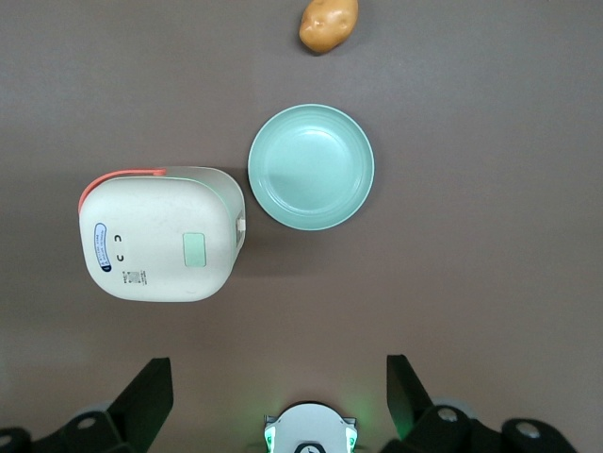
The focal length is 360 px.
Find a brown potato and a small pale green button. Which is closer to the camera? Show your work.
Brown potato: pixel (330, 19), depth ≈ 48.8 cm
Small pale green button: pixel (193, 240), depth ≈ 44.0 cm
Compare the depths: 44.0 < 48.8
Closer: small pale green button
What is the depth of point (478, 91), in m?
0.560
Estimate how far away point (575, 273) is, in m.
0.644
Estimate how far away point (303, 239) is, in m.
0.633
